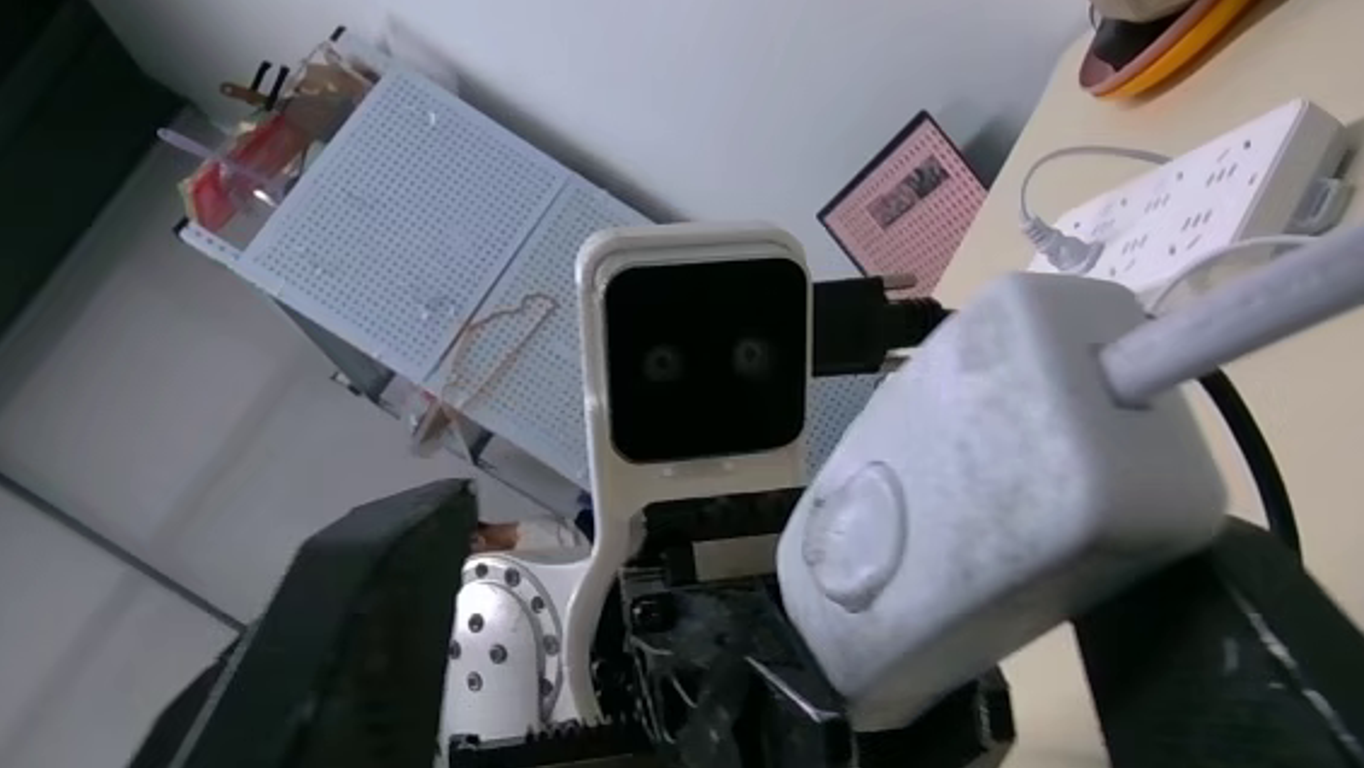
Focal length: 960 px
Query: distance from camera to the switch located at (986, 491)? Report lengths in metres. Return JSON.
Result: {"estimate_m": 0.070}
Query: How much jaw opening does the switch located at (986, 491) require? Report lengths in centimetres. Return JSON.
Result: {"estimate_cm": 2.4}
